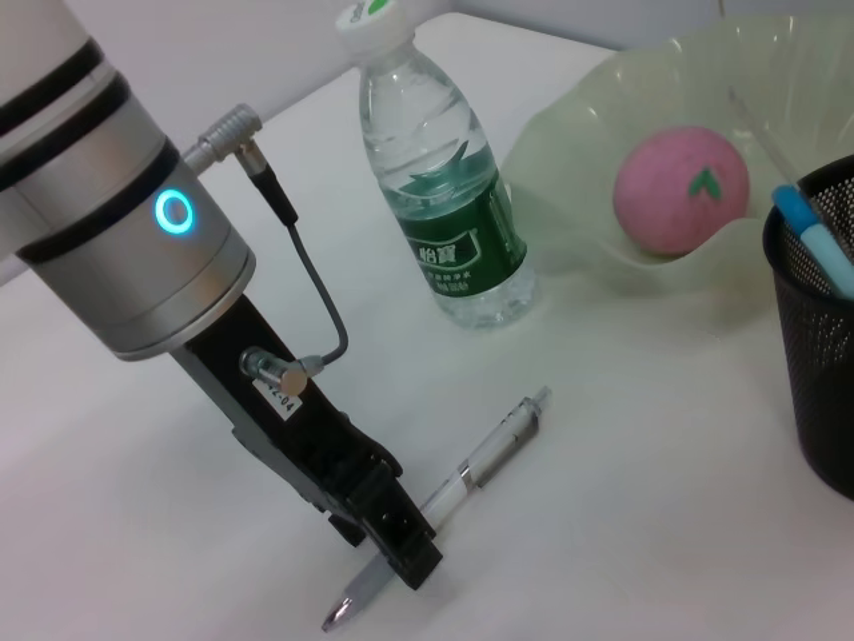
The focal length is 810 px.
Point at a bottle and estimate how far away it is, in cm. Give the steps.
Pixel: (431, 160)
Edges: (379, 186), (486, 140)
Span in the image = √((486 - 379)² + (186 - 140)²) = 116 px
True span ≈ 5.7 cm
Distance = focal length × true span / span in the image = 810 × 5.7 / 116 = 39.8 cm
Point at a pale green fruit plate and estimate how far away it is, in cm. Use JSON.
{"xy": [790, 66], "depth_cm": 45.8}
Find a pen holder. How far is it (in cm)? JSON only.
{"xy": [817, 319], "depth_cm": 25.5}
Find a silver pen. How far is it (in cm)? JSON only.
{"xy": [521, 426], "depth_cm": 38.1}
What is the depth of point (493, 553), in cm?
34.5
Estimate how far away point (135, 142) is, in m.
0.240
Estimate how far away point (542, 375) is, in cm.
41.0
